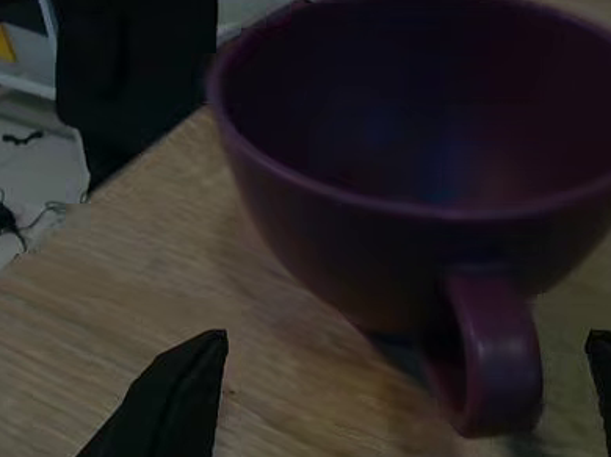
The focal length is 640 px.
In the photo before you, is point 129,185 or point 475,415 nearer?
point 475,415

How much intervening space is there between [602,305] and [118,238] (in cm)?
14.6

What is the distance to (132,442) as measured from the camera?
0.238ft

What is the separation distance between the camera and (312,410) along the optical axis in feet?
0.505

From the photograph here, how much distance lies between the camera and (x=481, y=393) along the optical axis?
0.096 meters

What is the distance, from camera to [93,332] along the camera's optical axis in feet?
0.577

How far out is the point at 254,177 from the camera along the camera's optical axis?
0.117 metres

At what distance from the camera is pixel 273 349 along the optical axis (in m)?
0.168

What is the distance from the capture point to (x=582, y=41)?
0.143 m

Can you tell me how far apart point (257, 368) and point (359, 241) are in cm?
6.8

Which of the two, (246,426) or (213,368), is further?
(246,426)

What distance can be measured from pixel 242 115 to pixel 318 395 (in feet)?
0.230

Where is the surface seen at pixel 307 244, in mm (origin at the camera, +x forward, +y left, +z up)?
(119, 0, -3)

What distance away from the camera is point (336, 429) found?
150mm

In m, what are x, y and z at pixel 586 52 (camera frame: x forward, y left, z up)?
(0.143, -0.063, 0.040)

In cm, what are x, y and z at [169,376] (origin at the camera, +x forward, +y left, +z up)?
(8.6, 1.8, -2.0)

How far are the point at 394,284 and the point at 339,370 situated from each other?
0.053 meters

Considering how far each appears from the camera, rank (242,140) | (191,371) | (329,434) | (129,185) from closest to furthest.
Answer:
(191,371)
(242,140)
(329,434)
(129,185)

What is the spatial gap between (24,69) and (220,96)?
56.06 inches

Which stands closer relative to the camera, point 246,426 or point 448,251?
point 448,251

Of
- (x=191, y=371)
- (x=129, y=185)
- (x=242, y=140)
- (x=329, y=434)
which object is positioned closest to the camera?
(x=191, y=371)

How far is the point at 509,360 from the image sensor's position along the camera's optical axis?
9.6 centimetres

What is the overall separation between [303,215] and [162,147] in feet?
0.447
